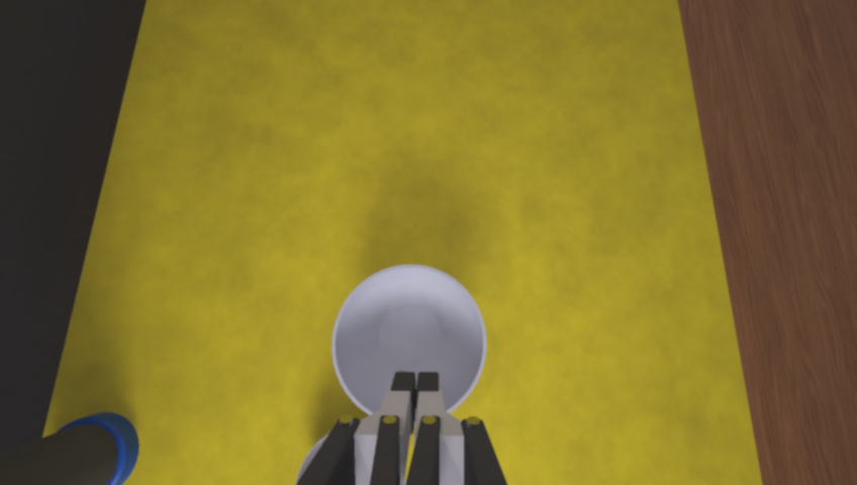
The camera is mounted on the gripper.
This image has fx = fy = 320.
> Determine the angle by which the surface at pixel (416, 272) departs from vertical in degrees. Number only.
16
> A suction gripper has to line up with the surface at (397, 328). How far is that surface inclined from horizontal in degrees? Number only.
0
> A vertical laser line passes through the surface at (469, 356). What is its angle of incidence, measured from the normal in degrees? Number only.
66
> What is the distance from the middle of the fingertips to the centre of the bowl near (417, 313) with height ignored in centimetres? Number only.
0.5
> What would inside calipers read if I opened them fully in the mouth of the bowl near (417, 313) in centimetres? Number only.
15.5
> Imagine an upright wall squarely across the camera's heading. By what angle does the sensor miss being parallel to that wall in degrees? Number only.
78
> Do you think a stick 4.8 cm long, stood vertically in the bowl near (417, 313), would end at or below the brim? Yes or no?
Yes
